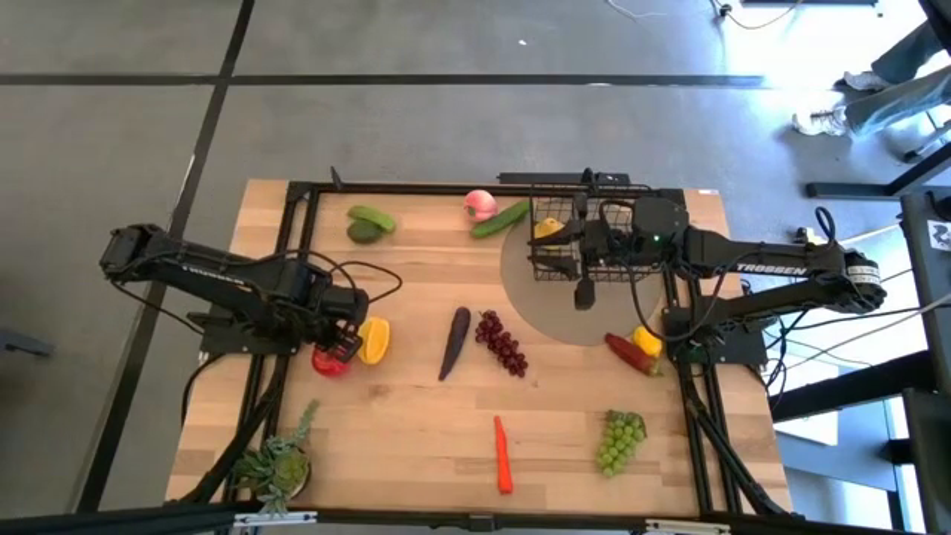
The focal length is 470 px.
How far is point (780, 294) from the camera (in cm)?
80.1
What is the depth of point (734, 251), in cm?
70.4
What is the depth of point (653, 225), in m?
0.651
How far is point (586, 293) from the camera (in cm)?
70.9
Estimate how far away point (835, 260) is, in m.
0.666
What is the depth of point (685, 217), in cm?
65.3
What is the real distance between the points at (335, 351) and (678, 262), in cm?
59.6
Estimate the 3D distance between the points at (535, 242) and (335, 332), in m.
0.419
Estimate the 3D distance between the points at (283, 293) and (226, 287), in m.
0.208
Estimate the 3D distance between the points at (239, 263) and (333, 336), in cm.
22.6
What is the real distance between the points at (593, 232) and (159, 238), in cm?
63.3
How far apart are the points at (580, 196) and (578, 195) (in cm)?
0.3
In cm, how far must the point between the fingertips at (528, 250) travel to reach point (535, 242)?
1.7
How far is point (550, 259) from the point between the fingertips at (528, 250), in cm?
4.2
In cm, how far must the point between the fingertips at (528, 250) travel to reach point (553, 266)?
4.9
